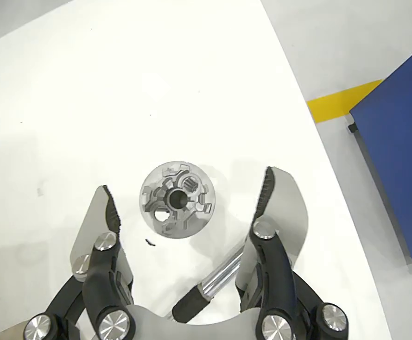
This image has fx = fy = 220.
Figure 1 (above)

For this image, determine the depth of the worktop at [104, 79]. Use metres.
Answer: 0.247
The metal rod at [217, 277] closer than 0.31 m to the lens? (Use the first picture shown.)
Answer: yes
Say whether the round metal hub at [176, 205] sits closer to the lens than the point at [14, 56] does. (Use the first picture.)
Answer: yes
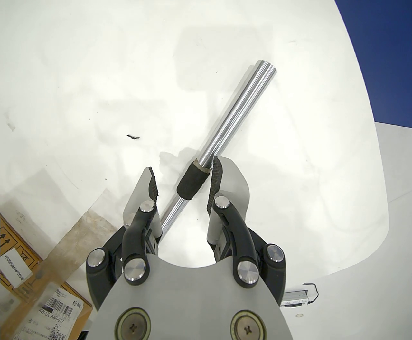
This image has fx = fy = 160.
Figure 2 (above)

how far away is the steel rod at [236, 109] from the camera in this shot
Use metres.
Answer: 0.116
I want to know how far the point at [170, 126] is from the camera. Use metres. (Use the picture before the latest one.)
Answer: 0.228
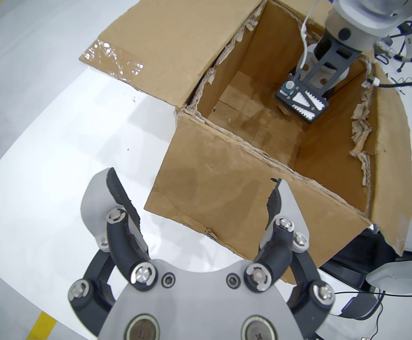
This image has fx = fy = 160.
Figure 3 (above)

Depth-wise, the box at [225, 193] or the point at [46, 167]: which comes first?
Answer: box at [225, 193]
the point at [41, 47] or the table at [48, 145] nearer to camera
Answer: table at [48, 145]
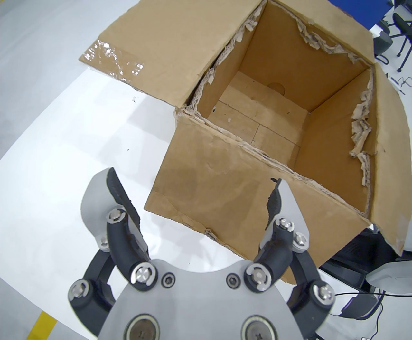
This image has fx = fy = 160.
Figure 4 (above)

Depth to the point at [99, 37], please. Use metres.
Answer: 0.146
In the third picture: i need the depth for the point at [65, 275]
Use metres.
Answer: 0.222
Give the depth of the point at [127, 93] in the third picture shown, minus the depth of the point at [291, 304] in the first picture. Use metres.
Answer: 0.259
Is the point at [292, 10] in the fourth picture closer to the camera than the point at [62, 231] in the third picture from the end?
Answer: no
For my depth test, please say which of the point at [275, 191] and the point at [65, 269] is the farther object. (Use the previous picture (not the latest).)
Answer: point at [65, 269]
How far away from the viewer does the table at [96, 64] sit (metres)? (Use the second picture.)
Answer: 0.119
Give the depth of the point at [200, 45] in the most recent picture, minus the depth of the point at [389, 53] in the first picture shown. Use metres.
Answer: -0.725
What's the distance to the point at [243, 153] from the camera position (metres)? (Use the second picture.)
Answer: 0.137
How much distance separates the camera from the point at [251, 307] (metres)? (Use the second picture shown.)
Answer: 0.048
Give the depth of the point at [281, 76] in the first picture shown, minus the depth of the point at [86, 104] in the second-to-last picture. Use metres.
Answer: -0.083
